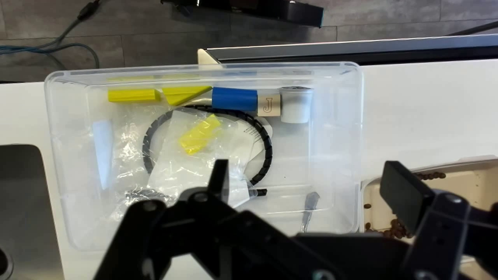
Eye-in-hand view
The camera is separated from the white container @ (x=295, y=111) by 39.9 cm.
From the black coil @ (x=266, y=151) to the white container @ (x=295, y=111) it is 7.3 cm.
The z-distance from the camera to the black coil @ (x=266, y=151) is 41.8 cm.
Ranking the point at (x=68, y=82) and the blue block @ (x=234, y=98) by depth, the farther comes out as the blue block @ (x=234, y=98).
